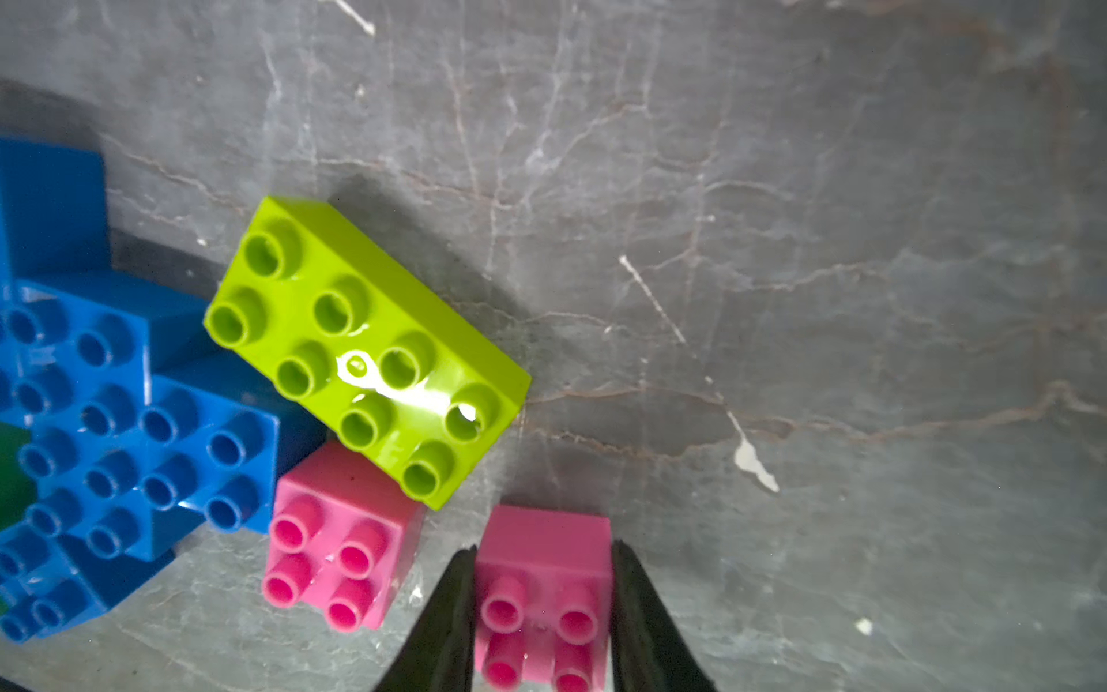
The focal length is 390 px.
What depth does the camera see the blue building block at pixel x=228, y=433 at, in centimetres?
That's 8.3 cm.

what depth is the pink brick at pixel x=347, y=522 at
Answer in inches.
I'd estimate 3.6 in.

